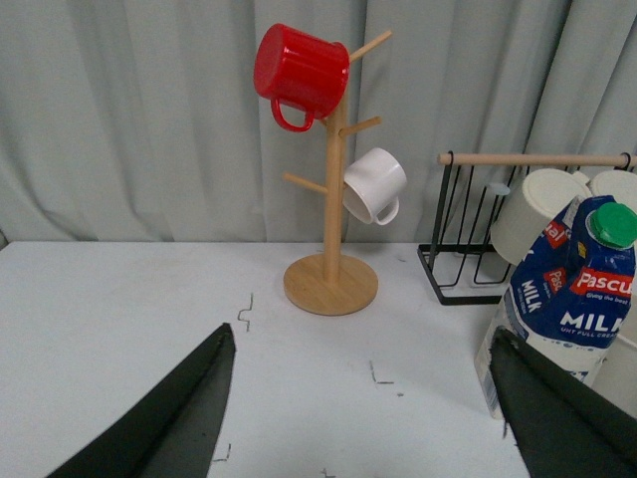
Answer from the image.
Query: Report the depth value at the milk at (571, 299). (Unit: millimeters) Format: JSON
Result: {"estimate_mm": 276}
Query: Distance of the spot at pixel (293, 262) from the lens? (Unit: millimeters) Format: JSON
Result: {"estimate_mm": 585}
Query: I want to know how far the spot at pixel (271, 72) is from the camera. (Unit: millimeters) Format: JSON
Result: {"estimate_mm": 352}
